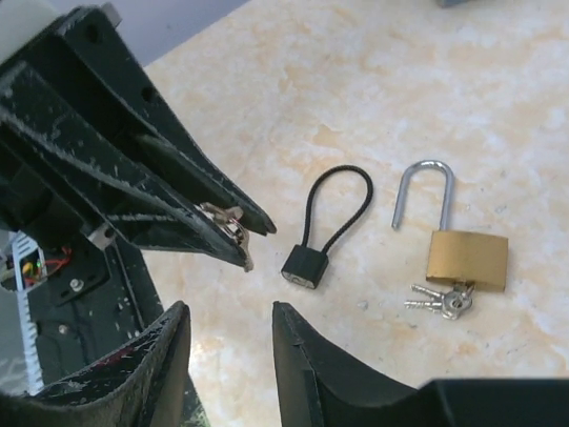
- fingertips → the brass padlock at <465, 258> (meters): 0.254
